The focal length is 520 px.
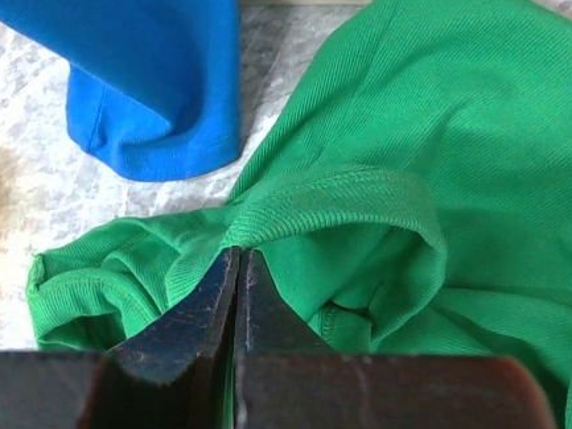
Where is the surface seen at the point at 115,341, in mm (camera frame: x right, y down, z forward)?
(-107, 79, 323)

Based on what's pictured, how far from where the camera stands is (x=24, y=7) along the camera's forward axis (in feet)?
0.672

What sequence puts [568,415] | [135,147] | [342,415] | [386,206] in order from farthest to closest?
[135,147], [568,415], [386,206], [342,415]

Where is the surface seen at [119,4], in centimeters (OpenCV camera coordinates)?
(-8.1, -10.2, 24.4)

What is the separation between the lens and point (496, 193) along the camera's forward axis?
239 mm

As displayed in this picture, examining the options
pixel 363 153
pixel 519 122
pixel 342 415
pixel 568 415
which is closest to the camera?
pixel 342 415

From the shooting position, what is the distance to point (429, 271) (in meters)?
0.214

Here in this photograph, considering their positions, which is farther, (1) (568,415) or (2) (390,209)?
(1) (568,415)

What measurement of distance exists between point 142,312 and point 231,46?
0.474 feet

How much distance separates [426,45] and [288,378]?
0.231 m

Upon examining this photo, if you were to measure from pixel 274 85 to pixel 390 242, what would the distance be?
120mm

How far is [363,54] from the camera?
0.247 meters

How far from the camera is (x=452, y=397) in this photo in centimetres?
3.3

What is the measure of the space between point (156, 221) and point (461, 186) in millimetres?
156

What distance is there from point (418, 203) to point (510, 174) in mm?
82

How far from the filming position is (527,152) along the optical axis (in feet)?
0.749

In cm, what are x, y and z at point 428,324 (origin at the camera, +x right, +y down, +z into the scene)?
(6.4, 4.9, 23.7)

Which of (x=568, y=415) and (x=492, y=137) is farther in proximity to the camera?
(x=492, y=137)

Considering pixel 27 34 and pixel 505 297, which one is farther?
pixel 505 297

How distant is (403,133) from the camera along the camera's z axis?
0.812 ft

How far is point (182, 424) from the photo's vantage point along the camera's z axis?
52 millimetres

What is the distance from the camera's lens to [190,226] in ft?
0.891

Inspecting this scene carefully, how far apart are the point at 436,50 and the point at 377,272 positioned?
0.345 ft
